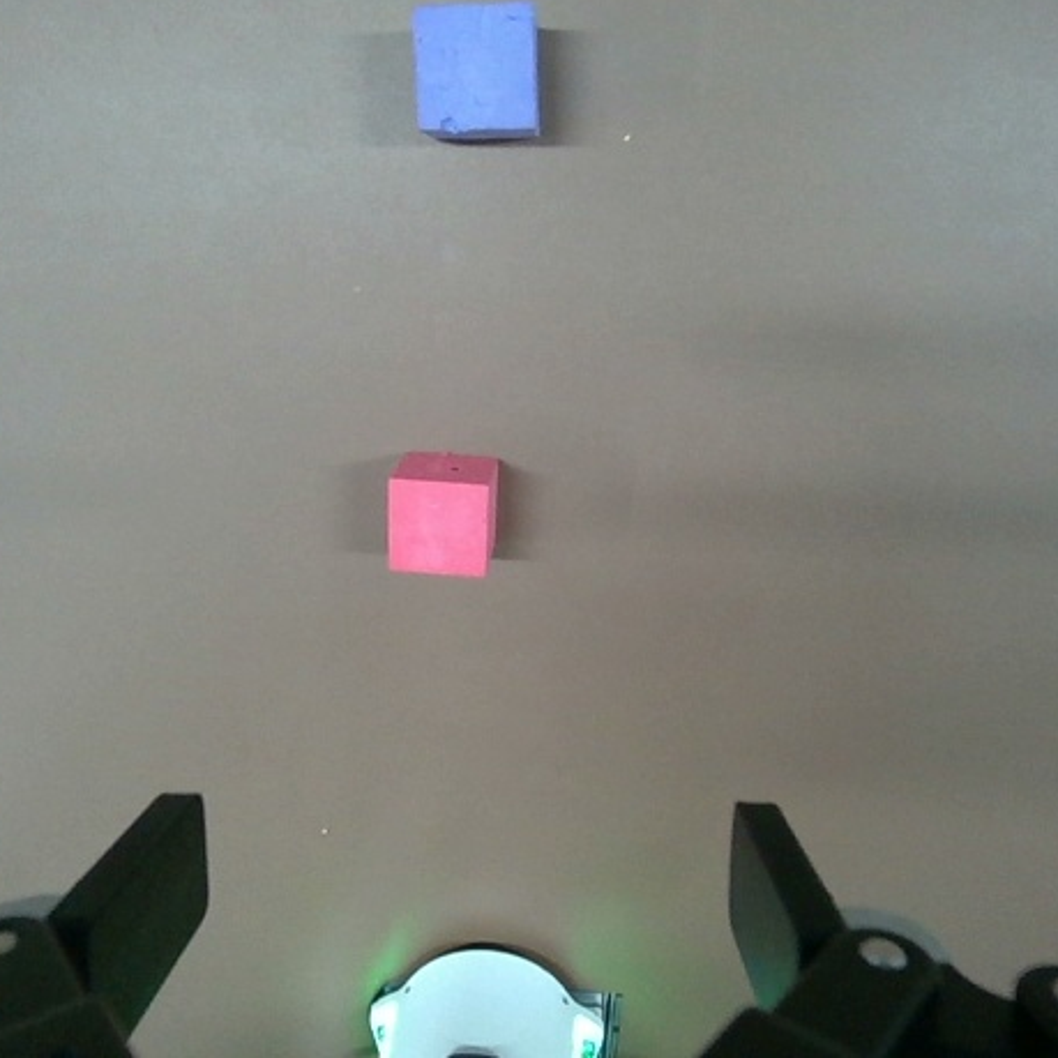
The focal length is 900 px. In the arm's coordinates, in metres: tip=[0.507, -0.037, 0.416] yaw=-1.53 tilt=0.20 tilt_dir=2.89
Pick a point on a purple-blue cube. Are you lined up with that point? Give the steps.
Purple-blue cube: at (475, 49)
Where the gripper would land: (547, 427)
Offset right in the image ≈ -0.031 m
Offset up in the image ≈ 0.207 m
Image right, in the arm's axes = (cos(yaw), sin(yaw)) = (cos(-1.53), sin(-1.53)) = (0.041, -0.999)
Image up, in the arm's axes = (-sin(yaw), cos(yaw)) = (0.999, 0.041)
Move = offset right · image right + offset up · image up = -0.031 · (0.041, -0.999) + 0.207 · (0.999, 0.041) = (0.206, 0.039) m
New position = tip + move = (0.507, -0.037) + (0.206, 0.039) = (0.713, 0.002) m
Distance to move = √(0.206² + 0.039²) = 0.210 m
Lined up (within 0.02 m)? 0.210 ≥ 0.02, so no
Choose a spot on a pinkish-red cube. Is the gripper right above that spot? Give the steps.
Pinkish-red cube: at (443, 494)
Where the gripper would land: (547, 427)
Offset right in the image ≈ -0.060 m
Offset up in the image ≈ -0.029 m
Image right, in the arm's axes = (cos(yaw), sin(yaw)) = (cos(-1.53), sin(-1.53)) = (0.041, -0.999)
Image up, in the arm's axes = (-sin(yaw), cos(yaw)) = (0.999, 0.041)
Move = offset right · image right + offset up · image up = -0.060 · (0.041, -0.999) + (-0.029) · (0.999, 0.041) = (-0.031, 0.059) m
New position = tip + move = (0.507, -0.037) + (-0.031, 0.059) = (0.476, 0.022) m
Distance to move = √((-0.031)² + 0.059²) = 0.067 m
Lined up (within 0.02 m)? 0.067 ≥ 0.02, so no
